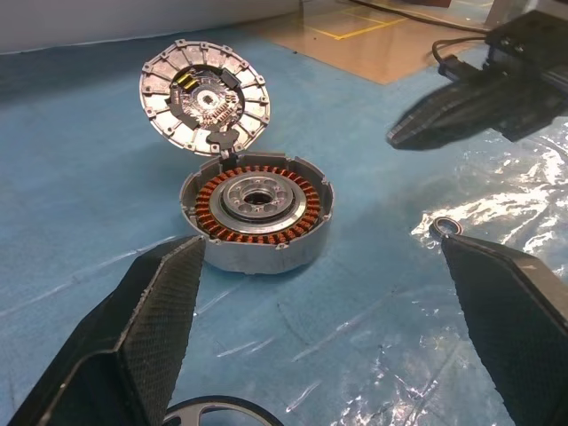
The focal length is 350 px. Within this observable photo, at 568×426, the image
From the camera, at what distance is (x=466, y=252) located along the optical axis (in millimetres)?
88

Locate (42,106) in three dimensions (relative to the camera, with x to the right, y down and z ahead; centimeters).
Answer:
(-25.2, -11.3, 36.1)

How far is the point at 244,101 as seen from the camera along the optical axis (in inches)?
10.45

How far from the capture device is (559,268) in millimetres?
224

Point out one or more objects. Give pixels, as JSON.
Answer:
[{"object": "rotor", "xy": [214, 413]}]

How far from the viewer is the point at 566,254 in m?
0.23

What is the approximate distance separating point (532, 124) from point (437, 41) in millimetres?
428

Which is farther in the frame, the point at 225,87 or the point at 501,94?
the point at 225,87

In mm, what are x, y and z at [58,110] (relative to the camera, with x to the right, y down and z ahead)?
(-231, -106, 355)

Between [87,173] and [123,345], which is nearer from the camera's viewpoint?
[123,345]

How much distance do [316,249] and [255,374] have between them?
0.248 feet

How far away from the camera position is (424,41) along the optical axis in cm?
58.6

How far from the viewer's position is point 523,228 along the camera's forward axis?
0.821ft

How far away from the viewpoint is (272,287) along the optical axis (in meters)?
0.20

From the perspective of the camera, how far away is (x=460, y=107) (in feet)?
0.60

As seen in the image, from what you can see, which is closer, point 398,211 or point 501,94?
point 501,94

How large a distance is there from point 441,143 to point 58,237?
0.798 feet

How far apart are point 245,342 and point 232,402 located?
0.163ft
